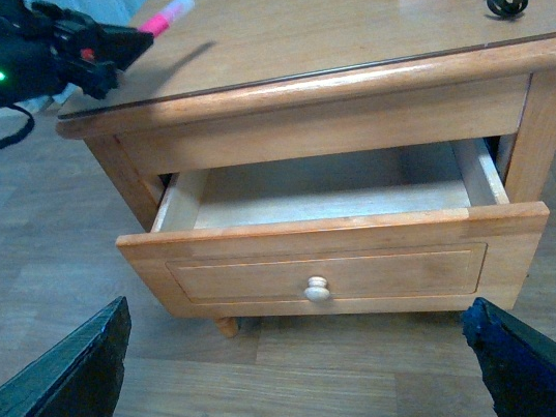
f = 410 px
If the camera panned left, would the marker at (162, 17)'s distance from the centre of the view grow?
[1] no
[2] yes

[1] no

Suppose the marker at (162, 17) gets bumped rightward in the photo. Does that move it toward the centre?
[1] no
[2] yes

[2] yes

